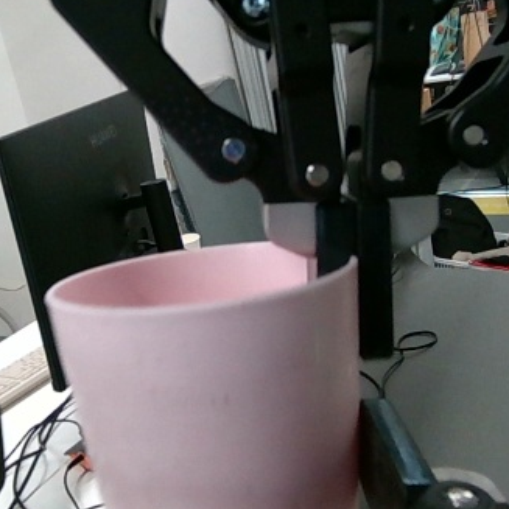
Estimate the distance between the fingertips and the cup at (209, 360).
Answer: It measures 6.2 cm.
